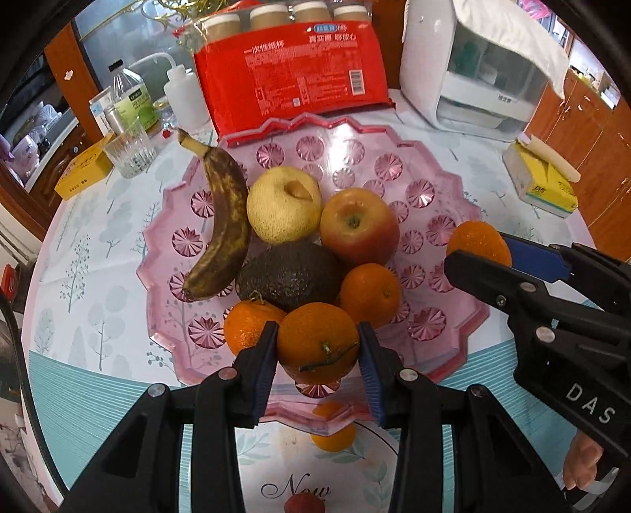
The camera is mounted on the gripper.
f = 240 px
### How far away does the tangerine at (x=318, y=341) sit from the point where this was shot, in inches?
3.8 inches

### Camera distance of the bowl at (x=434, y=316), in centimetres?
15.5 centimetres

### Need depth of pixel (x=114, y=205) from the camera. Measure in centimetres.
28.6 centimetres

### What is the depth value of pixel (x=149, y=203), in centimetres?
27.7 centimetres

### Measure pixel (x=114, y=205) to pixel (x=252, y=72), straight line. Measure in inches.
11.5 inches

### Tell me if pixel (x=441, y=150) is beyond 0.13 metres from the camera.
Yes

